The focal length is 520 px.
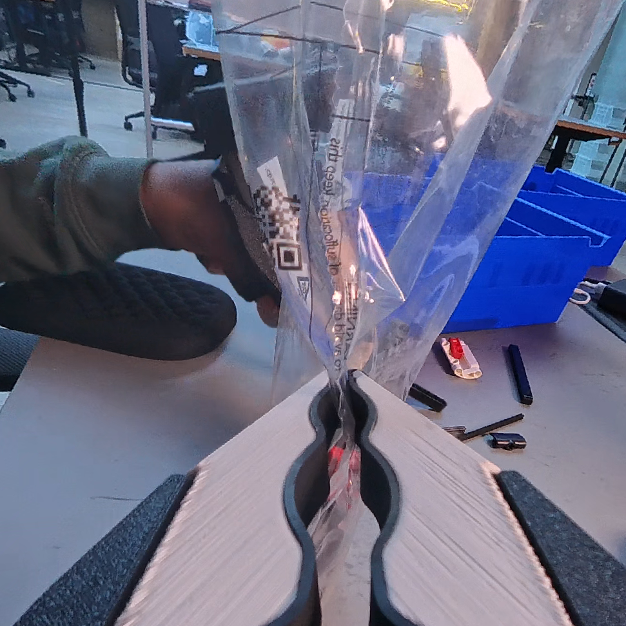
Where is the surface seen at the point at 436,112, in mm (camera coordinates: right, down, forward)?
(31, -46, 139)

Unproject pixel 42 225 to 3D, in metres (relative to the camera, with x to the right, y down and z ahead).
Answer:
(-0.188, -0.053, 0.405)

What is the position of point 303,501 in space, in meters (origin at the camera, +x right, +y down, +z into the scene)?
(-0.002, 0.036, 0.091)

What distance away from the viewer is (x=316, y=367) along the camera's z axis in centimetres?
13.5

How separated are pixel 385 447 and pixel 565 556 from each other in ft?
0.126

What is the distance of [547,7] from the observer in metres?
0.141

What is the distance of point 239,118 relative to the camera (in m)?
0.140

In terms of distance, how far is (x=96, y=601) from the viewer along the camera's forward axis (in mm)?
67

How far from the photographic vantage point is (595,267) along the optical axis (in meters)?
0.837

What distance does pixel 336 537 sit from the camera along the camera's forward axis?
0.201m

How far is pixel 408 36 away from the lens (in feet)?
0.449

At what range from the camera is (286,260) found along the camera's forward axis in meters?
0.137

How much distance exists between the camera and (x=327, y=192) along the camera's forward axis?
132 millimetres

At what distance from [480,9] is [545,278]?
1.467 ft
